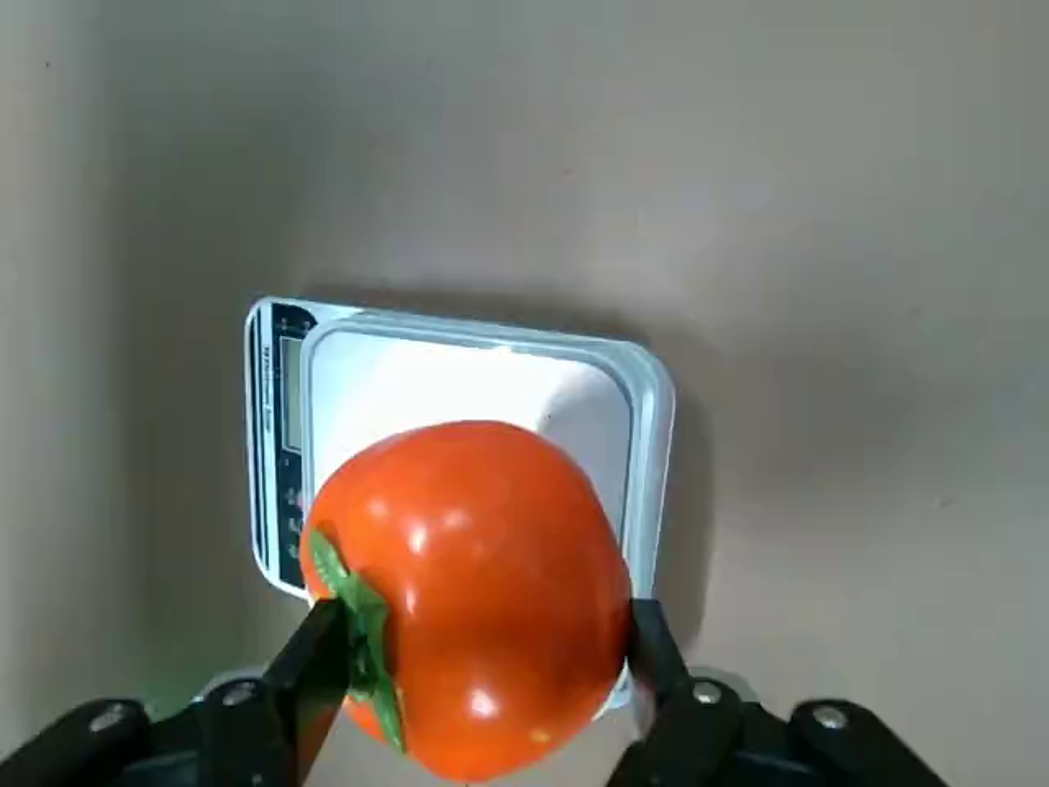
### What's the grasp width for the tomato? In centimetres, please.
Roughly 5.3 cm

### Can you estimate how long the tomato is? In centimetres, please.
Roughly 7.5 cm

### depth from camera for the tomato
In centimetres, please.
Roughly 12.6 cm

